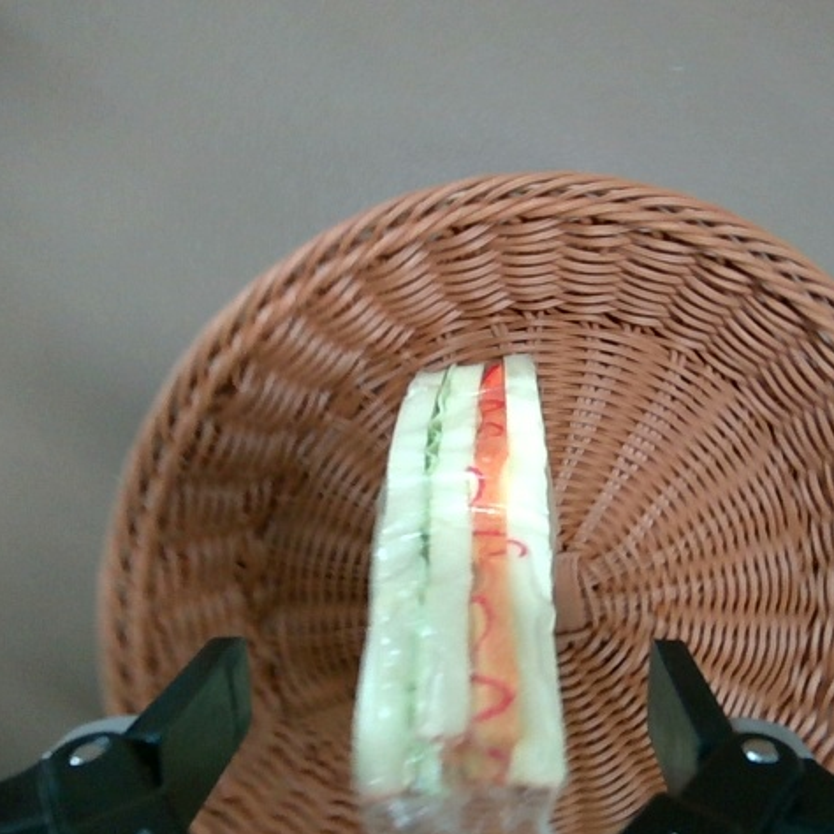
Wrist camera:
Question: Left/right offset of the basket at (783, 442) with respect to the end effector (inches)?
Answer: 4.8 inches right

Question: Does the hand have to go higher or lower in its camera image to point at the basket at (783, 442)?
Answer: up

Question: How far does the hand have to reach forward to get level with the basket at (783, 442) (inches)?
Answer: around 4.3 inches

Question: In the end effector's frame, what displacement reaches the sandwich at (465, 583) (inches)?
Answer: 0.1 inches right / 0.4 inches up / 0.7 inches forward

